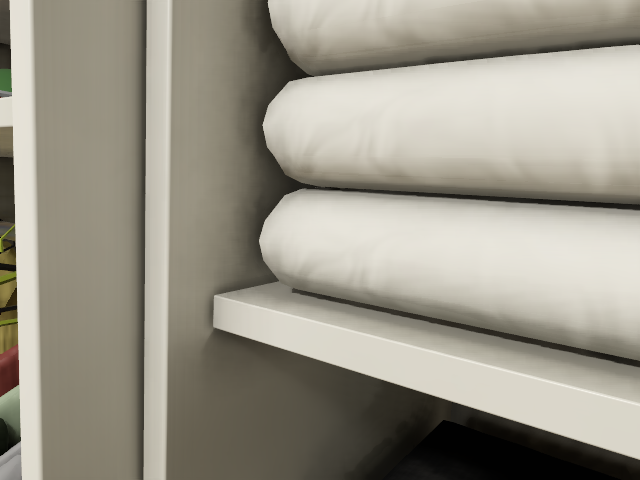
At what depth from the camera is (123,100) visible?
221 millimetres

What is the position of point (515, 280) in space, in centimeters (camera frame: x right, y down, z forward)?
(7.4, 1.5, 18.1)

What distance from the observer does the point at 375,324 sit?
0.705 ft

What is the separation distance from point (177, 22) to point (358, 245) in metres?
0.131

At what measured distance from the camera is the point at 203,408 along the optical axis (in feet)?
0.843

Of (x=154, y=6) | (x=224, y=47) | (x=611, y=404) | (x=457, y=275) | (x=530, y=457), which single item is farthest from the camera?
(x=530, y=457)

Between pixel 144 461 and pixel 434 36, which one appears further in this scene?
pixel 144 461

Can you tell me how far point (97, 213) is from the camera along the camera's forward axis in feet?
0.712

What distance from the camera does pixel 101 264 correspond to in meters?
0.221

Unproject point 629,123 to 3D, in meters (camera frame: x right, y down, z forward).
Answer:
(0.102, -0.039, 0.158)

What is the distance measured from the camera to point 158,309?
0.233 meters

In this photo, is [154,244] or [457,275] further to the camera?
[154,244]

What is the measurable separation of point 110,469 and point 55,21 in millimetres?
207

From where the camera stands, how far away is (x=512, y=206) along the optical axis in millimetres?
197

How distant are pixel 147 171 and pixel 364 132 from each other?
4.16 inches

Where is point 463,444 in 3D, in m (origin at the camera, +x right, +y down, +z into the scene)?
(0.144, 0.205, 0.479)

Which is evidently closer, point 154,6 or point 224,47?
point 154,6

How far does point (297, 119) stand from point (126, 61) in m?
0.083

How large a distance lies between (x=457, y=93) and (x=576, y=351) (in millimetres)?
114

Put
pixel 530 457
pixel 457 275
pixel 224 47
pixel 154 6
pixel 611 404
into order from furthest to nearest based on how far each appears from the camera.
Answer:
pixel 530 457
pixel 224 47
pixel 154 6
pixel 457 275
pixel 611 404

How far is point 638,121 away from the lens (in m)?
0.156

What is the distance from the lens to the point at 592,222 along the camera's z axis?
0.576ft

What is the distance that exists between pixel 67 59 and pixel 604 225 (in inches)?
8.72
